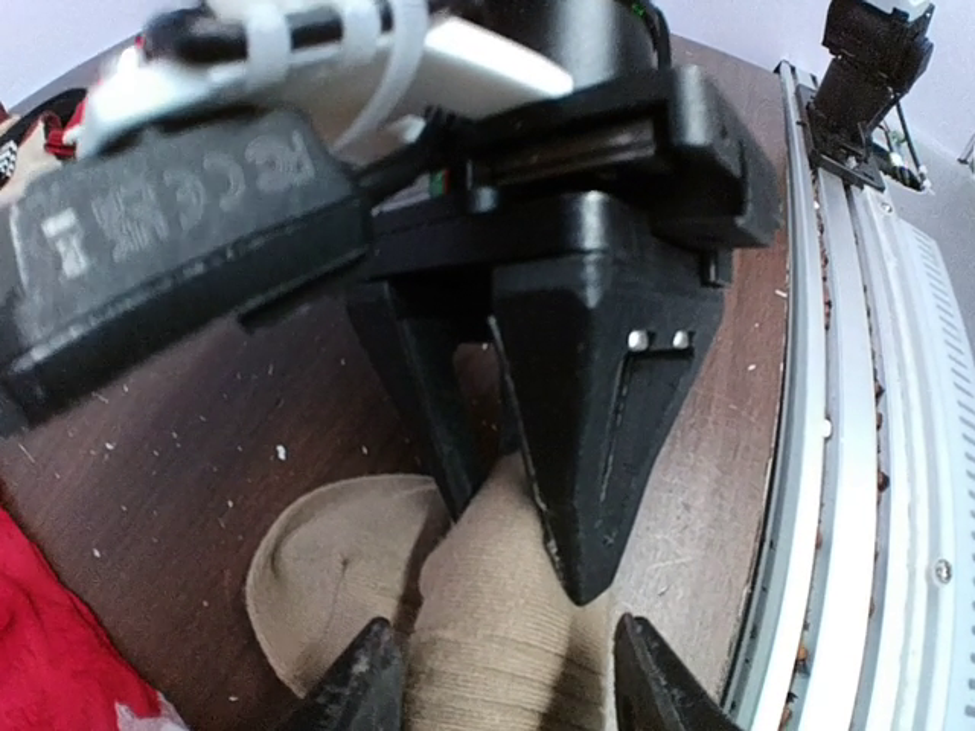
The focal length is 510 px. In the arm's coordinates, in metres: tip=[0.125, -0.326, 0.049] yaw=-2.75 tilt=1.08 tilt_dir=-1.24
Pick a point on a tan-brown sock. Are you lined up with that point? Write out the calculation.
Tan-brown sock: pixel (509, 658)
Where the gripper would land if lowered straight down: (505, 642)
Offset right in the picture ≈ 0.001 m
Offset up in the picture ≈ -0.004 m
Picture right, in the arm's axes = (cos(yaw), sin(yaw)) = (cos(-2.75), sin(-2.75)) = (-0.924, -0.382)
Picture up, in the arm's axes = (-sin(yaw), cos(yaw)) = (0.382, -0.924)
Move = offset right × picture right + offset up × picture up = 0.001 × (-0.924, -0.382) + (-0.004) × (0.382, -0.924) = (-0.002, 0.003) m
Goal = tip + move = (0.125, -0.326) + (-0.002, 0.003) = (0.123, -0.323) m
Length of the move = √((-0.002)² + 0.003²) = 0.004 m
Lined up (within 0.02 m)? 0.004 < 0.02, so yes
